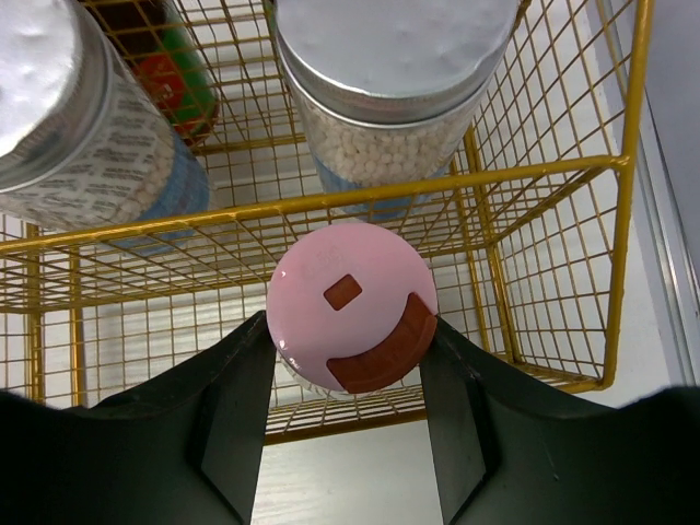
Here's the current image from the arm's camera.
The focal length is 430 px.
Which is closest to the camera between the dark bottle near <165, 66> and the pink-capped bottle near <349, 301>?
the pink-capped bottle
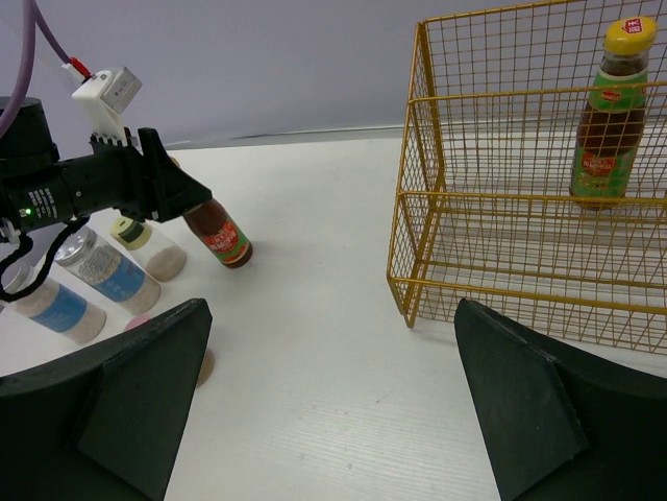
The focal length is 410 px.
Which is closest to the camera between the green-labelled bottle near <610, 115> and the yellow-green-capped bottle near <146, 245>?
the green-labelled bottle
